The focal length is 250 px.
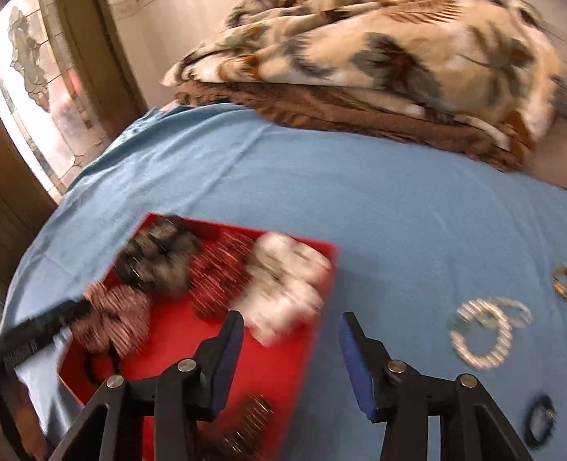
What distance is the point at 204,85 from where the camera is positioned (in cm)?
54.4

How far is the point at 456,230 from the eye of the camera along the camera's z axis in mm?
248

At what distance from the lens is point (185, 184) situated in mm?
378

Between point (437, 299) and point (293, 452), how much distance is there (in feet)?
0.618

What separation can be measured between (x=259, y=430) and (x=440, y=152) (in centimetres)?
45.4

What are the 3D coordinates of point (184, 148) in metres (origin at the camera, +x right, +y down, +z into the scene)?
(-0.198, -0.168, 0.461)

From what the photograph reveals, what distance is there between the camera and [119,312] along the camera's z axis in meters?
0.200

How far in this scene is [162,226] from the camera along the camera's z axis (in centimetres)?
24.6

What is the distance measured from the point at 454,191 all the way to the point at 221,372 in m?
0.353

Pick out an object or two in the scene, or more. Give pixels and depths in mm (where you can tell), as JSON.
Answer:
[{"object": "red tray", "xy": [294, 362], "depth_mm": 185}, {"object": "pearl bracelet", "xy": [482, 333]}]

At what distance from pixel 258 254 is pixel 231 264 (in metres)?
0.028

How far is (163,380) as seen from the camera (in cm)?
6.2

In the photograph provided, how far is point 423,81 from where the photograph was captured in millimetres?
286

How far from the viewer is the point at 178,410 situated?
5.1cm

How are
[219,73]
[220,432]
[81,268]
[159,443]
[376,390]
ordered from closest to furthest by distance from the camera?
[159,443]
[376,390]
[220,432]
[81,268]
[219,73]

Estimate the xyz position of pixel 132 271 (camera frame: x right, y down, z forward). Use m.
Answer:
(-0.152, 0.038, 0.217)

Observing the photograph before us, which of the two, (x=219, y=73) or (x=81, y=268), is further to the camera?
(x=219, y=73)

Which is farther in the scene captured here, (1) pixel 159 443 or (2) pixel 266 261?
(2) pixel 266 261
